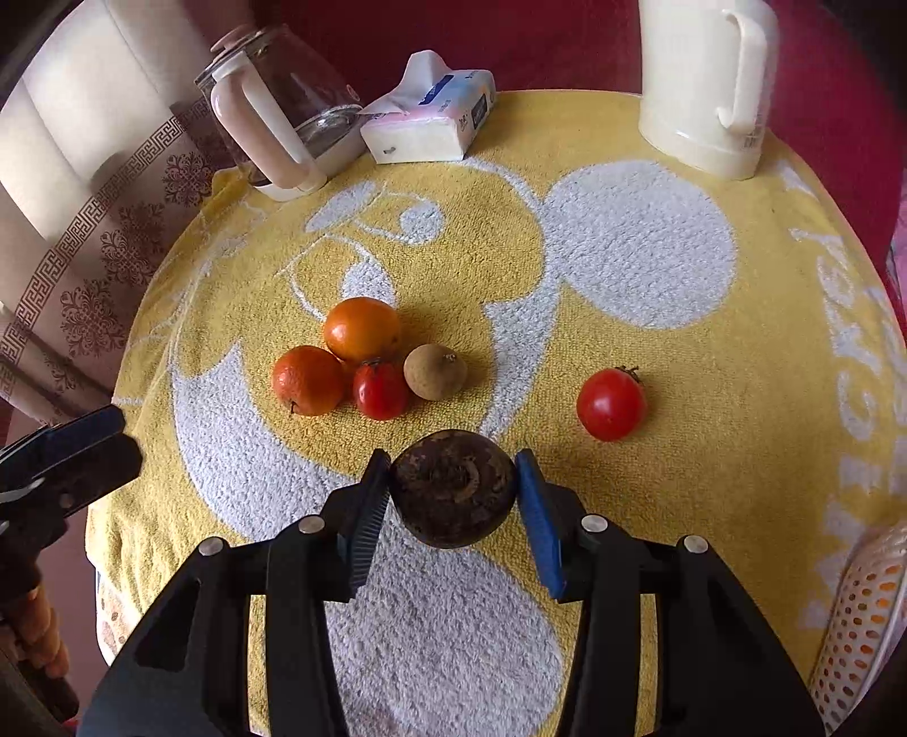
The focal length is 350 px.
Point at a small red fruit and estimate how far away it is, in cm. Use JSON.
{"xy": [381, 390], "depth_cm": 16.0}
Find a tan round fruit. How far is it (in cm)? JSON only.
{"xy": [435, 372], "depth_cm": 15.7}
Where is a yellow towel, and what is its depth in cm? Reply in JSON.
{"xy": [708, 397], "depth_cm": 13.5}
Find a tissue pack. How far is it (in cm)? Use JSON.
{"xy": [426, 125], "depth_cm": 23.4}
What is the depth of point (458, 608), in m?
0.13
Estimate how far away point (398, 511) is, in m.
0.11
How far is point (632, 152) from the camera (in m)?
0.22
